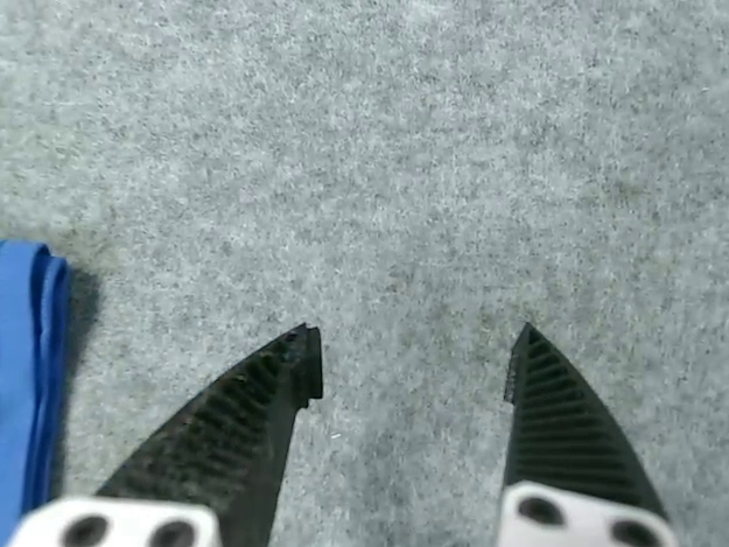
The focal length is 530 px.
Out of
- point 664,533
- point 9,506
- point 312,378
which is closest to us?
point 664,533

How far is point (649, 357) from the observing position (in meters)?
0.164

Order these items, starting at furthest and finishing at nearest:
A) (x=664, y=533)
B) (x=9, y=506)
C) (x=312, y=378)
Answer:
(x=9, y=506) → (x=312, y=378) → (x=664, y=533)

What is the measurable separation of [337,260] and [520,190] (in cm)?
6.2

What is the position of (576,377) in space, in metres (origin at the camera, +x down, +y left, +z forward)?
(0.022, -0.044, 0.112)

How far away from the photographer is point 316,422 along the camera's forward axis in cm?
16.0

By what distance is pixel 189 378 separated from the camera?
0.526 ft

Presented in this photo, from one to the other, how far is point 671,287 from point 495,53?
93 millimetres

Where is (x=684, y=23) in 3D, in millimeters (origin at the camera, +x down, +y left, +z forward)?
(-83, -106, 176)

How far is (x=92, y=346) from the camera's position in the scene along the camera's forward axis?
0.161m

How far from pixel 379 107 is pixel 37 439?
143 mm

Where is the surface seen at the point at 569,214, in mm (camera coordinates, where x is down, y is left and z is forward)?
(-19, -65, 168)

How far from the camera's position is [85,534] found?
2.90 inches

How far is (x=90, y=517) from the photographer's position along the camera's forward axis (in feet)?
0.245

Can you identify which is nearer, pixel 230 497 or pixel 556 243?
pixel 230 497

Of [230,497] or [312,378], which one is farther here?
[312,378]

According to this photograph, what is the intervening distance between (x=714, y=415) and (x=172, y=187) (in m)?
0.182

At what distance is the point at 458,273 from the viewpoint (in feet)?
0.544

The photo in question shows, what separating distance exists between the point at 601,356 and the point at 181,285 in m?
0.131

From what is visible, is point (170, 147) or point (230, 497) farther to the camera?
point (170, 147)

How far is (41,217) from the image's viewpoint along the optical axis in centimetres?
16.5

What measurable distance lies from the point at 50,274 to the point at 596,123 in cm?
17.5

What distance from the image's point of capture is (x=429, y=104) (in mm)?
172
